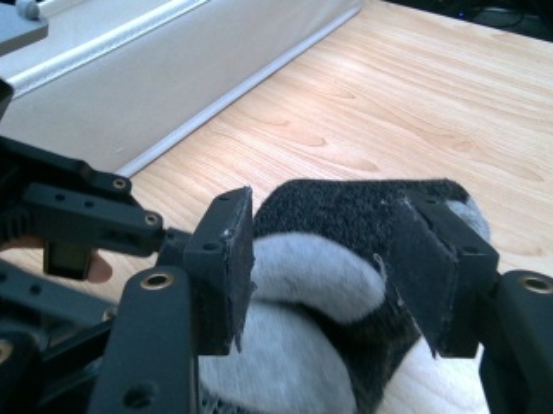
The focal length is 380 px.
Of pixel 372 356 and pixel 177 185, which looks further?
pixel 177 185

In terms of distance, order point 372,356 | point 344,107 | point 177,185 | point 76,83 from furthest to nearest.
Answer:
point 344,107
point 177,185
point 76,83
point 372,356

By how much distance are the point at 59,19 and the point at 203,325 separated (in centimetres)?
25.2

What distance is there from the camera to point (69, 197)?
0.494 feet

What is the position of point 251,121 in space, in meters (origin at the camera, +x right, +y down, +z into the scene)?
(-0.021, -0.075, 0.333)

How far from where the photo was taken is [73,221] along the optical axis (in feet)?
0.48

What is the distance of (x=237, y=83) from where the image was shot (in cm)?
35.5

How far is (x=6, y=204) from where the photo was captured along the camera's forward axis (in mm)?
142

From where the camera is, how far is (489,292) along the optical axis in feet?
0.23

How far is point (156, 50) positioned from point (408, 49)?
24.4 centimetres

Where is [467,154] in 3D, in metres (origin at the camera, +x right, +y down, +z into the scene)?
(0.143, -0.039, 0.274)

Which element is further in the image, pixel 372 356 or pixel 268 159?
pixel 268 159

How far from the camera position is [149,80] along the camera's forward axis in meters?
0.29

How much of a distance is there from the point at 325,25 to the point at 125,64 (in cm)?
23.2

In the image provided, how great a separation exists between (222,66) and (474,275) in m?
0.31

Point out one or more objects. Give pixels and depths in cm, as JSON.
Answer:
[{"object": "long white open box", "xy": [187, 78], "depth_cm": 31.3}]

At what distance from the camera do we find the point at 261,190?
280mm

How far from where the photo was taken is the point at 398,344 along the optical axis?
0.14 metres
